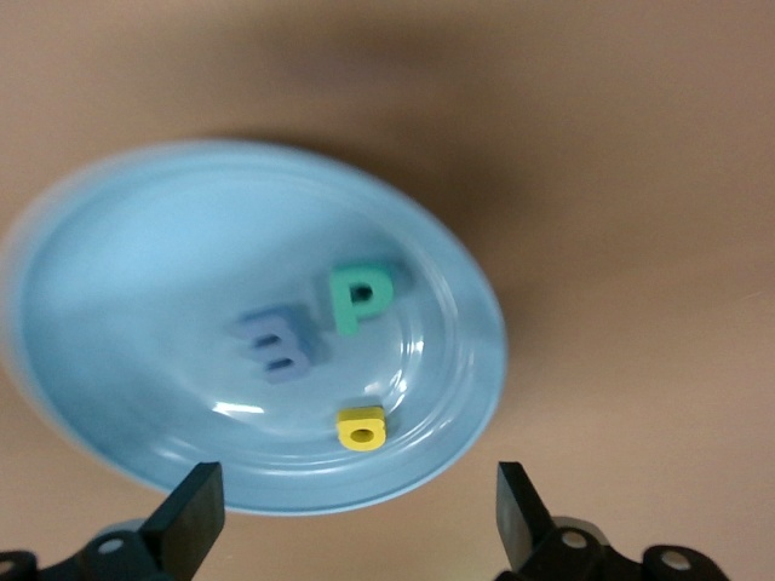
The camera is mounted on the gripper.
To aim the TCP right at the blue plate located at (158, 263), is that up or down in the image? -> Up
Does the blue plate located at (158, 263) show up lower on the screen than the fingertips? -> No
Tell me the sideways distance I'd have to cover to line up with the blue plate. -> Left 0.082 m
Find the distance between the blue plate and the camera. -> 0.185 m
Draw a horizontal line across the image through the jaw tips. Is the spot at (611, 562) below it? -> Yes
